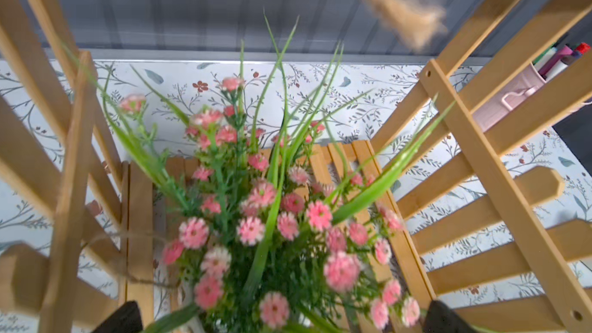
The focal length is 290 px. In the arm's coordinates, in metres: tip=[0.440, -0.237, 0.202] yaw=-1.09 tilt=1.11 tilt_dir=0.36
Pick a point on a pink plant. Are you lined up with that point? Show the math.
Pink plant: pixel (274, 310)
Where the gripper would land if lowered straight down: (275, 318)
Offset right in the picture: about 0.001 m
Offset up in the picture: about 0.003 m
Picture right, in the arm's axes = (cos(yaw), sin(yaw)) = (cos(-1.09), sin(-1.09)) = (0.462, -0.887)
Picture up, in the arm's axes = (-sin(yaw), cos(yaw)) = (0.887, 0.462)
Move = offset right * picture right + offset up * picture up = 0.001 * (0.462, -0.887) + 0.003 * (0.887, 0.462) = (0.003, 0.000) m
Goal = tip + move = (0.440, -0.237) + (0.003, 0.000) = (0.443, -0.237) m
Distance to move = sqrt(0.003^2 + 0.000^2) = 0.003 m
Lined up (within 0.02 m)? 0.003 < 0.02, so yes
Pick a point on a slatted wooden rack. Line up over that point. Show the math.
Slatted wooden rack: pixel (54, 286)
Where the gripper would land if lowered straight down: (275, 318)
Offset right in the picture: about -0.084 m
Offset up in the picture: about 0.011 m
Picture right, in the arm's axes = (cos(yaw), sin(yaw)) = (cos(-1.09), sin(-1.09)) = (0.462, -0.887)
Picture up, in the arm's axes = (-sin(yaw), cos(yaw)) = (0.887, 0.462)
Move = offset right * picture right + offset up * picture up = -0.084 * (0.462, -0.887) + 0.011 * (0.887, 0.462) = (-0.029, 0.080) m
Goal = tip + move = (0.440, -0.237) + (-0.029, 0.080) = (0.411, -0.157) m
Distance to move = sqrt((-0.029)^2 + 0.080^2) = 0.085 m
Lined up before moving (within 0.02 m)? 0.085 >= 0.02, so no
